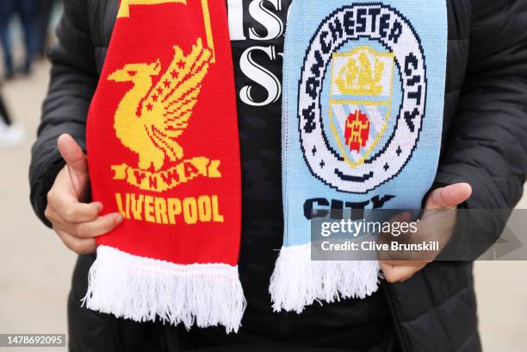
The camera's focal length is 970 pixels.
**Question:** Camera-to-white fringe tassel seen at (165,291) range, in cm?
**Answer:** Approximately 110.9 cm.

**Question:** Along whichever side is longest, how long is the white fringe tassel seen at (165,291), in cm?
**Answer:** close to 18.0 cm

